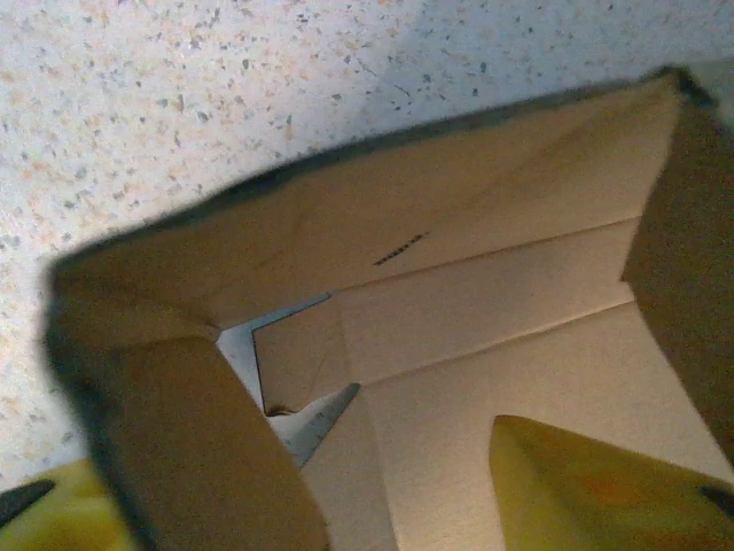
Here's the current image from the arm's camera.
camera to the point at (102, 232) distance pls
15.8 centimeters.

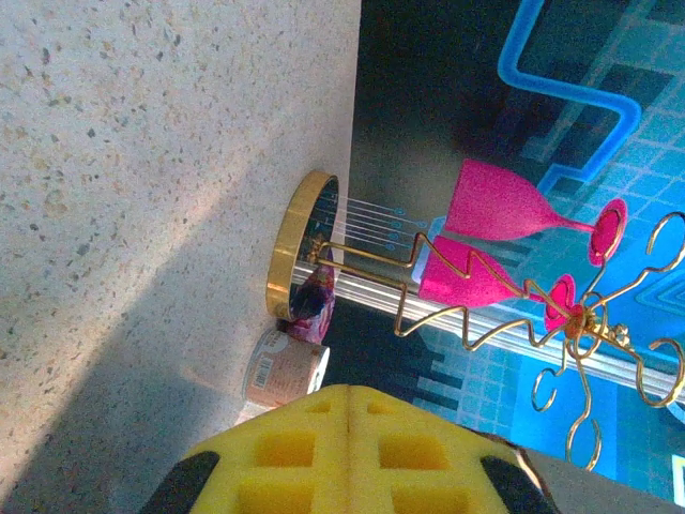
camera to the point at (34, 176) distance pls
11.4 centimeters.

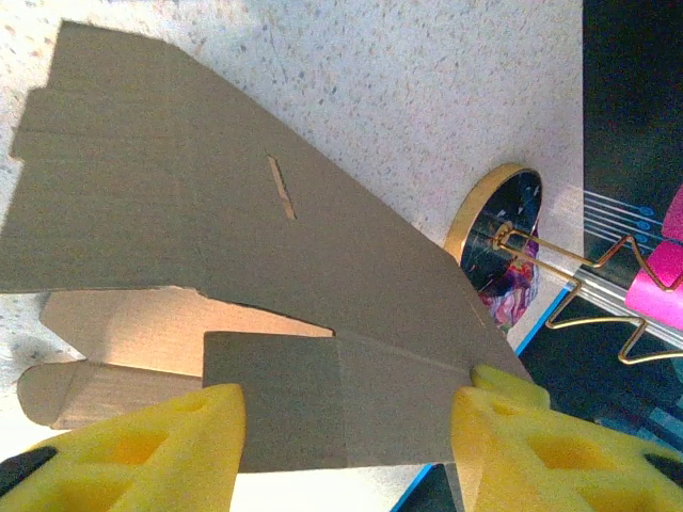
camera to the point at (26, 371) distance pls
22.0 centimeters.

